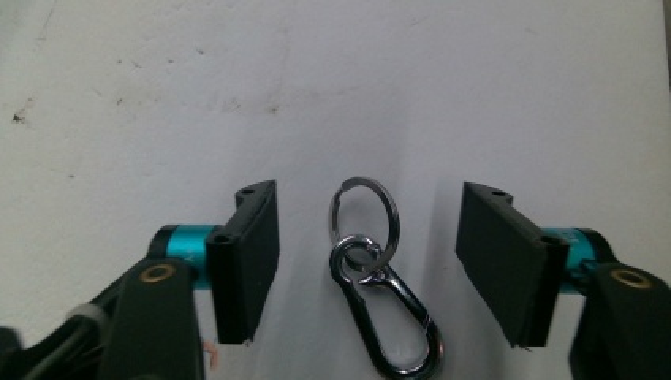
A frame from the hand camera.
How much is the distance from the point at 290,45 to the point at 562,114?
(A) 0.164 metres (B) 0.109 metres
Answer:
B
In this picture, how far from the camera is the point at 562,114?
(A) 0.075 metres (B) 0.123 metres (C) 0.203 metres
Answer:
B
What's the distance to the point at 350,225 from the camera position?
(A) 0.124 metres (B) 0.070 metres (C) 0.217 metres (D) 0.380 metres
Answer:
A
